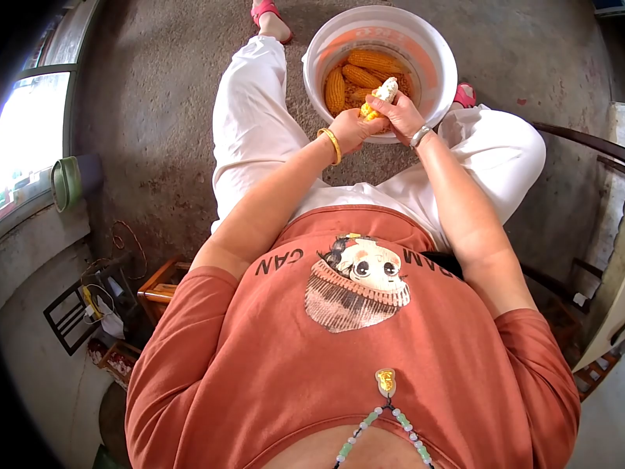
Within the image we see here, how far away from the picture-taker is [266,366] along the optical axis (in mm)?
147

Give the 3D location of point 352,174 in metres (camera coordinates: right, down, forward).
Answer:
(0.134, -0.205, 0.794)

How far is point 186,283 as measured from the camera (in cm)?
25.0

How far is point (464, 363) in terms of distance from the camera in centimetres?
13.5

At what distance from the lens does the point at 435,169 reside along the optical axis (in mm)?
328

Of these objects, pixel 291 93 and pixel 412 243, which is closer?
pixel 412 243

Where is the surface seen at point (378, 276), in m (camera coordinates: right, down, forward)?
(0.060, 0.039, 0.212)

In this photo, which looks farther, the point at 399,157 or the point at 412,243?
the point at 399,157

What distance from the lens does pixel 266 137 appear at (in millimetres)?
399

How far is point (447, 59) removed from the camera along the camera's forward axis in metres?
0.334

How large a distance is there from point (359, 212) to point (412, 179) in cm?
16.4

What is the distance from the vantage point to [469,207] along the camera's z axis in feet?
0.931

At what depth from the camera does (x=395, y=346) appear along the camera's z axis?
0.522 ft

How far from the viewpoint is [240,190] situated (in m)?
0.406

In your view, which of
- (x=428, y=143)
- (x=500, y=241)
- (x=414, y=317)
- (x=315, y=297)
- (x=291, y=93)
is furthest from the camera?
(x=291, y=93)

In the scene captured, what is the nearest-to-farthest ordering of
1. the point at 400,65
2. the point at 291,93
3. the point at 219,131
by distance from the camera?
1. the point at 219,131
2. the point at 400,65
3. the point at 291,93

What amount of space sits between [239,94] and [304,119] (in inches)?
16.07

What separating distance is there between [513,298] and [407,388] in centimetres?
17.6

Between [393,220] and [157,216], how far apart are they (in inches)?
41.36

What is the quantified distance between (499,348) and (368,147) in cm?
72.0

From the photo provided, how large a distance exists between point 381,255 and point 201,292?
19.0 centimetres

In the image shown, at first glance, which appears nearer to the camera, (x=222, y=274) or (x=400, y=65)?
(x=222, y=274)

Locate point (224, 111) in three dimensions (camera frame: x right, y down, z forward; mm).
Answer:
(-170, -222, 381)
